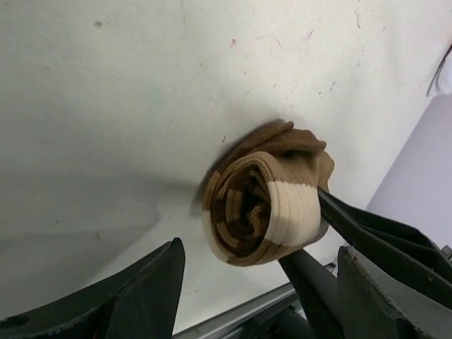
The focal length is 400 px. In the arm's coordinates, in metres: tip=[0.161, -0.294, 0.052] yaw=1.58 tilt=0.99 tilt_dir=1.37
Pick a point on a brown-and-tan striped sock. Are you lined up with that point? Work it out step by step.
Brown-and-tan striped sock: at (260, 203)
Spot straight below the gripper: (172, 195)
Offset right in the picture ≈ 0.020 m
Offset up in the picture ≈ -0.006 m
Picture right, in the arm's axes = (cos(yaw), sin(yaw)) = (cos(1.58), sin(1.58)) = (-0.009, 1.000)
Picture up, in the arm's axes = (-sin(yaw), cos(yaw)) = (-1.000, -0.009)
Move = offset right × picture right + offset up × picture up = 0.020 × (-0.009, 1.000) + (-0.006) × (-1.000, -0.009) = (0.006, 0.020) m
Goal = tip + move = (0.161, -0.294) + (0.006, 0.020) = (0.167, -0.274) m
Length of the move = √(0.006² + 0.020²) = 0.021 m
Lined up (within 0.02 m)? 0.021 ≥ 0.02, so no
